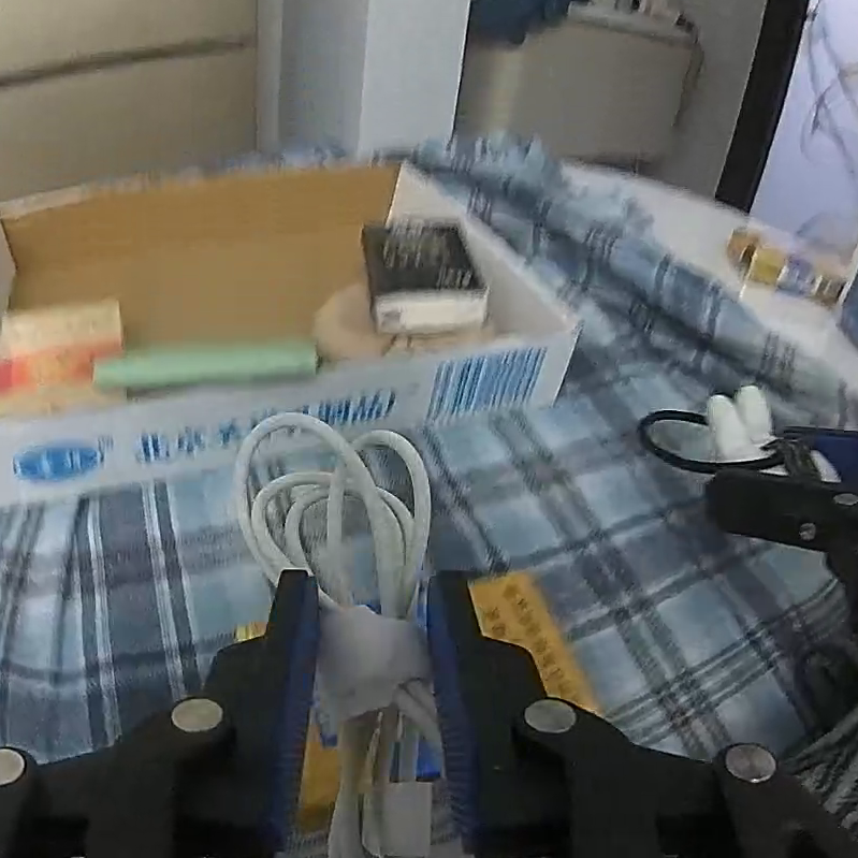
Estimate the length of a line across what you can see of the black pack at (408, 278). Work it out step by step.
Physical size ≈ 4.9 cm
Edges: (366, 284), (477, 270)
Apparent size = √((477 - 366)² + (284 - 270)²) = 112 px
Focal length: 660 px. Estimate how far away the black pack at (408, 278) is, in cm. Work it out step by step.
Depth = focal length × physical size / apparent size = 660 × 4.9 / 112 = 28.9 cm
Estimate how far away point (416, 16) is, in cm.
117.5
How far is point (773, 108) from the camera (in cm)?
155.2
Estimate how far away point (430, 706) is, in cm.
11.1
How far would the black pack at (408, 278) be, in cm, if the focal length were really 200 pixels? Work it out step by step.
Depth = focal length × physical size / apparent size = 200 × 4.9 / 112 = 8.8 cm
